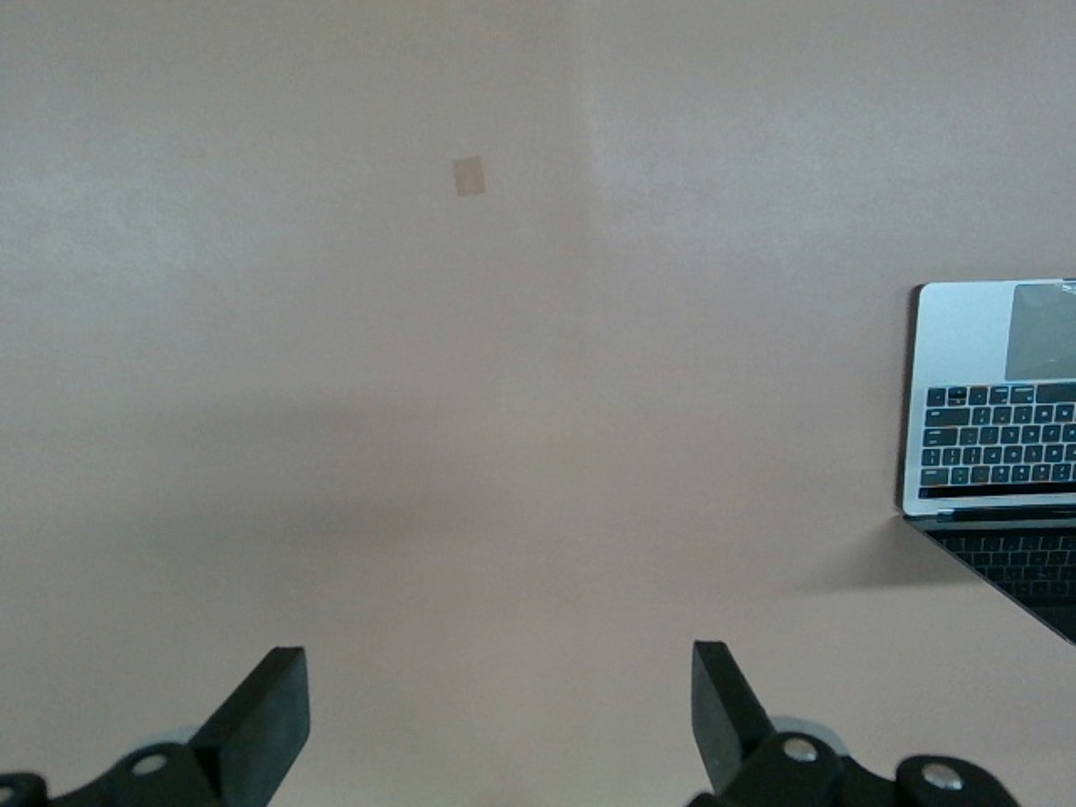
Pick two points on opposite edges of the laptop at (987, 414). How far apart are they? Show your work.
Real size ≈ 25.3 cm
Endpoints: (987, 281), (987, 580)
Apparent size = 580 − 281 = 299 px
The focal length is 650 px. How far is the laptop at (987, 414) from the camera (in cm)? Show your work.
Distance from the camera = focal length × real size ÷ apparent size = 650 × 25.3 ÷ 299 = 55.0 cm
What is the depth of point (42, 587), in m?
0.596
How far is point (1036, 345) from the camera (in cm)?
56.6
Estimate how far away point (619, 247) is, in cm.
54.9
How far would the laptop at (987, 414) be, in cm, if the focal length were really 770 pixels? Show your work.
Distance from the camera = focal length × real size ÷ apparent size = 770 × 25.3 ÷ 299 = 65.2 cm
